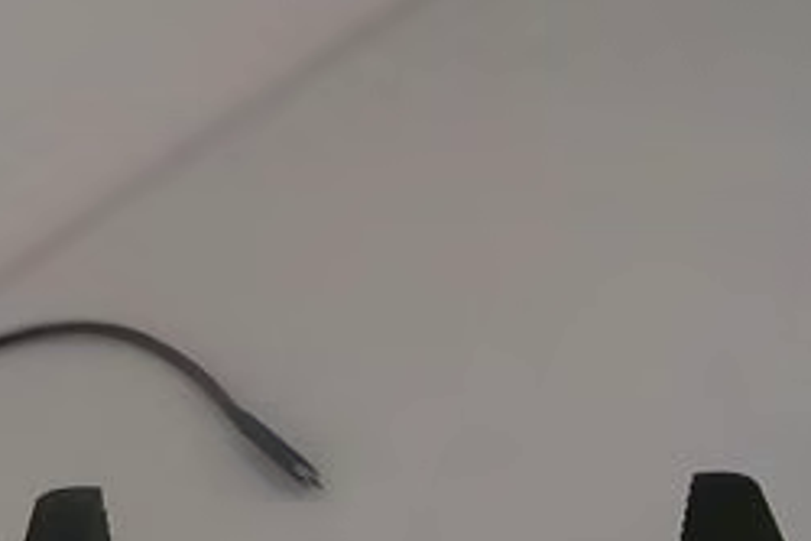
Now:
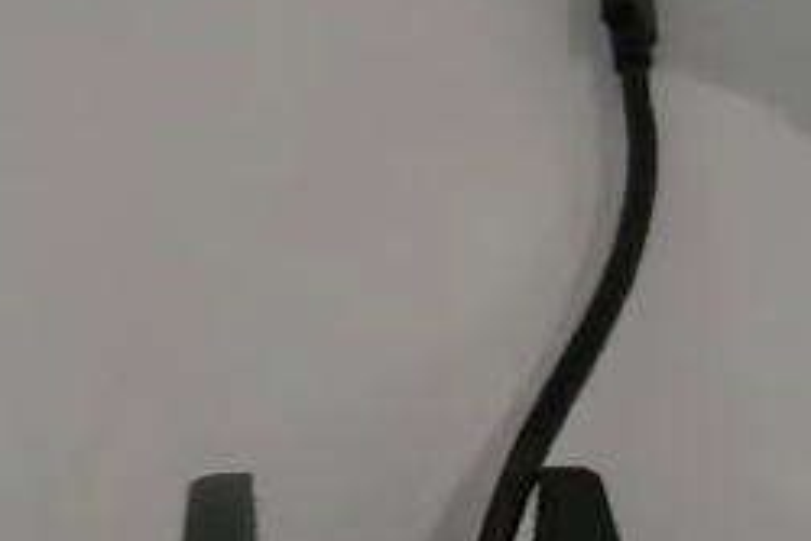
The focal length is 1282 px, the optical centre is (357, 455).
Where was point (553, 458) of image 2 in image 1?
out of view
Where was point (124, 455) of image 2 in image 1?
out of view
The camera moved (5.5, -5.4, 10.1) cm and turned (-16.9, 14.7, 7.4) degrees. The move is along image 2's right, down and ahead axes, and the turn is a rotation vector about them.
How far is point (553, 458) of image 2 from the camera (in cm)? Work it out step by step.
Same point in image 1: out of view, so can't triangulate
Depth ≈ 20.3 cm
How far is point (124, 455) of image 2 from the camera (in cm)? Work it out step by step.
Same point in image 1: out of view, so can't triangulate
Depth ≈ 21.5 cm
